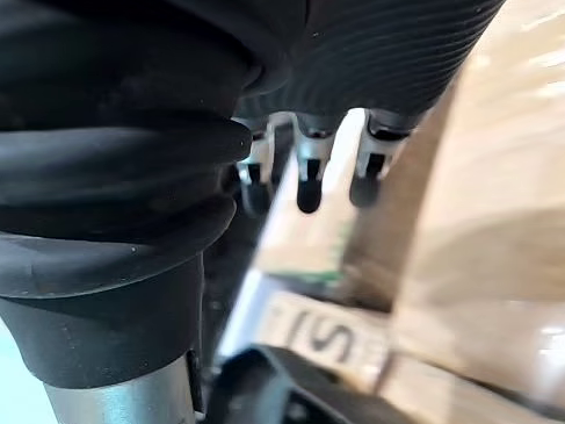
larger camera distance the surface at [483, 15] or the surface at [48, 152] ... The surface at [483, 15].
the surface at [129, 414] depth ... 0.073 meters.
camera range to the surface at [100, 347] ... 0.065 meters.
